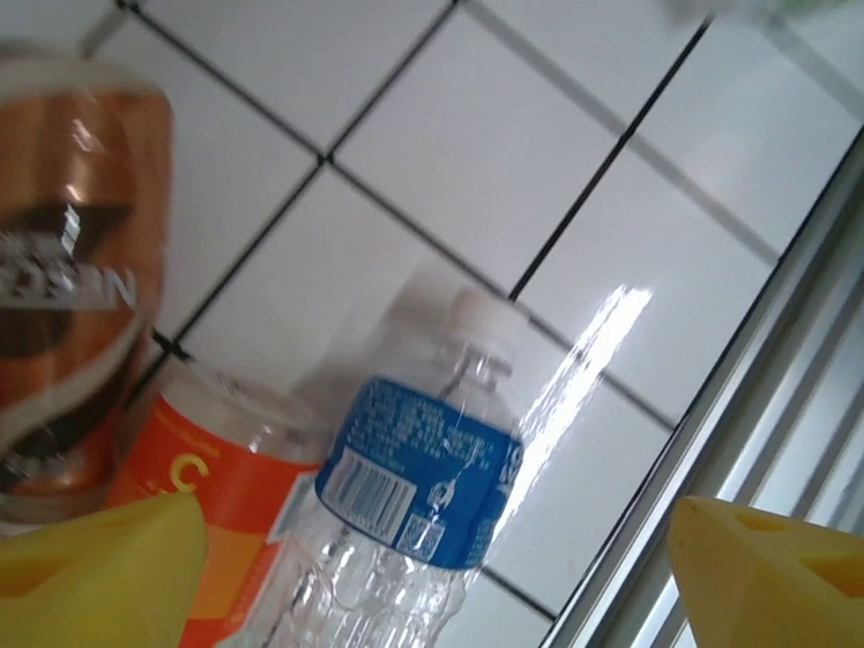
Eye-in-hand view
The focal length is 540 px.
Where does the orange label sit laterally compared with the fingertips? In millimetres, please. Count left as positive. +61
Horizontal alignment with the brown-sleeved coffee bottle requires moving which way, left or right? left
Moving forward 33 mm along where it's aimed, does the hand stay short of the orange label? yes
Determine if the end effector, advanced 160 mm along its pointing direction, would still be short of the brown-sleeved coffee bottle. no
